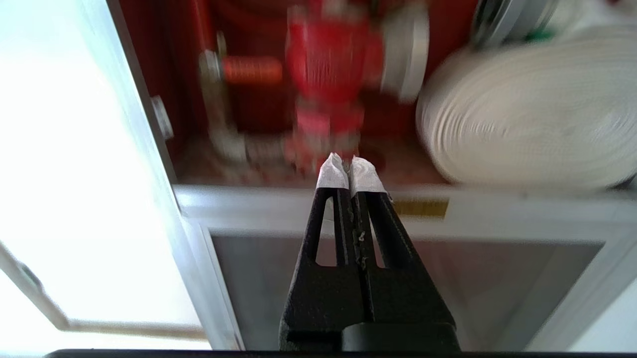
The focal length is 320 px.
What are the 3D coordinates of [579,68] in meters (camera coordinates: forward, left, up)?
(0.344, -0.278, 0.122)

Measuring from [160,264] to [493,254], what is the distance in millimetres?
806

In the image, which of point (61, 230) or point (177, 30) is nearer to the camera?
point (177, 30)

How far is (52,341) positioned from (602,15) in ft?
5.399

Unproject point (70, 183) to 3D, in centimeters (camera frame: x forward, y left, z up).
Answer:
(71.8, 56.2, -0.3)

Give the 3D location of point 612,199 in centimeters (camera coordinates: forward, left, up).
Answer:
(39.2, -35.7, -2.1)

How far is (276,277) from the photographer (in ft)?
1.709

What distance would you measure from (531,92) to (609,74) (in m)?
0.076

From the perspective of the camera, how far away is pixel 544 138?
39.0 centimetres

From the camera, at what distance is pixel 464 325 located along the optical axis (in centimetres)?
58.4

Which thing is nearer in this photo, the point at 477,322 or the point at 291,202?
the point at 291,202

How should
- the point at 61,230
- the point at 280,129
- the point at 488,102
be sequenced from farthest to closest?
1. the point at 61,230
2. the point at 280,129
3. the point at 488,102

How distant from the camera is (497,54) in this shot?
13.70 inches

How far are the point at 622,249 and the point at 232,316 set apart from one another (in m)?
0.618

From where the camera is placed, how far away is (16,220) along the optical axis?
79.8cm

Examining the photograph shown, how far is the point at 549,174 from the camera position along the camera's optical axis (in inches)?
16.09

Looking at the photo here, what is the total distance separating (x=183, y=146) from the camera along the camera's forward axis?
0.494m

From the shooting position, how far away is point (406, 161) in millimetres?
482

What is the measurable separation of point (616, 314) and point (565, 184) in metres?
0.265

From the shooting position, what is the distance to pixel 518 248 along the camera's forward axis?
451 millimetres

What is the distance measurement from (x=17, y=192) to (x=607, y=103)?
110.2 centimetres

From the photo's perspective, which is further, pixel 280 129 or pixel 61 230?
pixel 61 230

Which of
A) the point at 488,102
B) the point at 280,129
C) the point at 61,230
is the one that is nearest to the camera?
the point at 488,102
